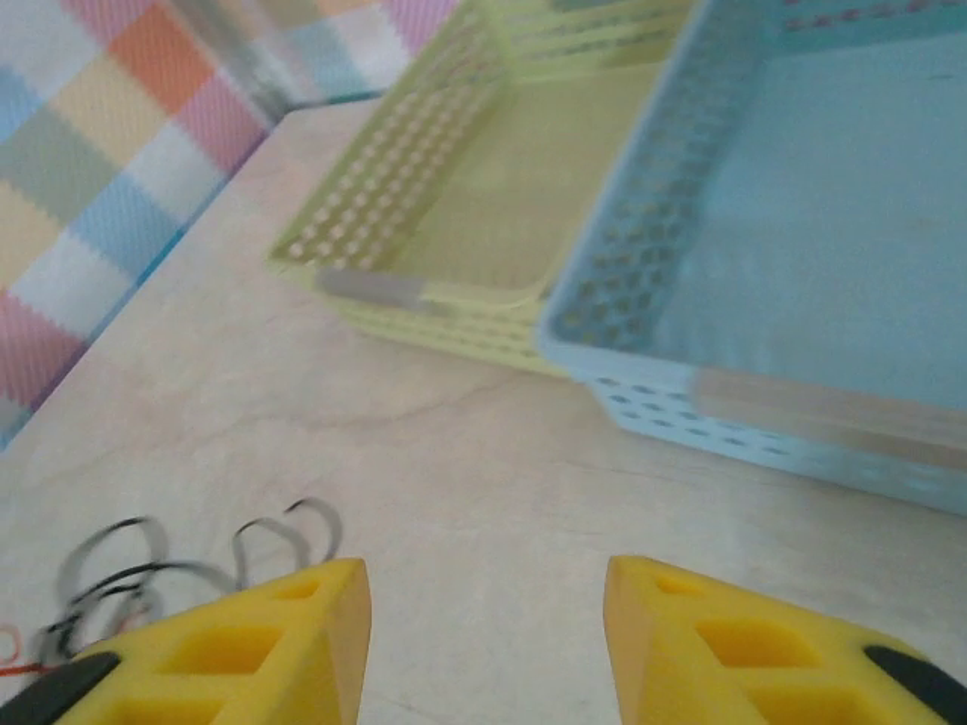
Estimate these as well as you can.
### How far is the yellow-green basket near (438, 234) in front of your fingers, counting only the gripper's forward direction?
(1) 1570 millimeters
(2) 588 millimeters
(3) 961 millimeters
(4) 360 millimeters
(4)

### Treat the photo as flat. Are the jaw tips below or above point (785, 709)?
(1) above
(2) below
(1)

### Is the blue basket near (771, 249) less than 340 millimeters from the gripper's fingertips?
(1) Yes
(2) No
(1)

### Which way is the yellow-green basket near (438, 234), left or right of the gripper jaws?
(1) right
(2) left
(2)

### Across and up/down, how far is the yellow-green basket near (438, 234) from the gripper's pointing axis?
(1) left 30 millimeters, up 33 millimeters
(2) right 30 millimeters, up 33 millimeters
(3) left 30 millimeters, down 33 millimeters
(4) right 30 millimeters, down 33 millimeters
(3)

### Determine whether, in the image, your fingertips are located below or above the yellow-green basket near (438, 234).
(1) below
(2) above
(1)

